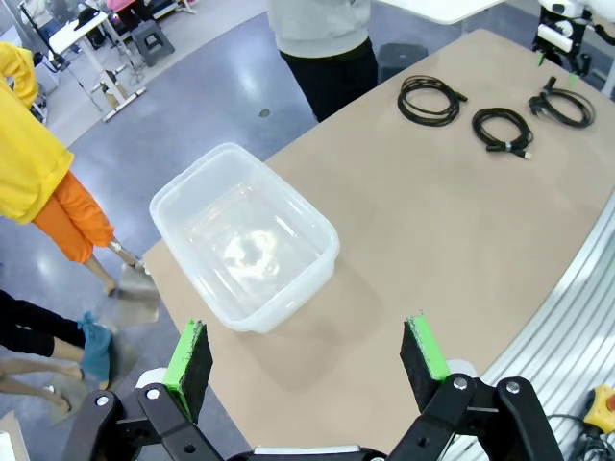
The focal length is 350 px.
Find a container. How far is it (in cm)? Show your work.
Position in the image: (323, 226)
Edge pixels: (190, 280), (298, 192)
Size in the image = sqrt((298 - 190)^2 + (280 - 192)^2) = 139 px
Real size ≈ 21.5 cm
Depth = focal length * real size / size in the image = 350 * 21.5 / 139 = 54.1 cm
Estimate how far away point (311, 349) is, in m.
0.533
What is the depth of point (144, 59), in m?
3.151
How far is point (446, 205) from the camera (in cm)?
60.9
